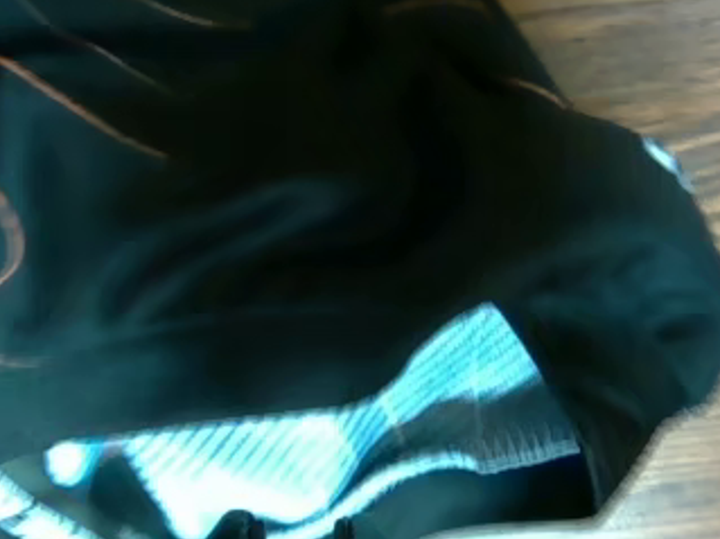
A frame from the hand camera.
is the camera less than 27 centimetres away from the surface at x=317, y=149 yes
depth from camera for the surface at x=186, y=41
Roughly is fine. Don't use digits. twelve centimetres
I'd like to know the distance between the surface at x=664, y=113 and the surface at x=281, y=143. Roughly is fine. Don't use digits. seven centimetres
How far is it from the surface at x=655, y=89 over to the surface at x=197, y=12? Roughly is fine. Don't use digits. eight centimetres
What's the z-distance of the surface at x=664, y=113 from the camera? Roughly is fine. Don't use digits. thirteen centimetres
how far away is the surface at x=378, y=161 from the camera in this shot
Roughly is fine. Don't use digits. twelve centimetres
What is the distance between the surface at x=317, y=149 and the surface at x=186, y=41, measured point to point? Roughly is fine. Don't use digits. three centimetres
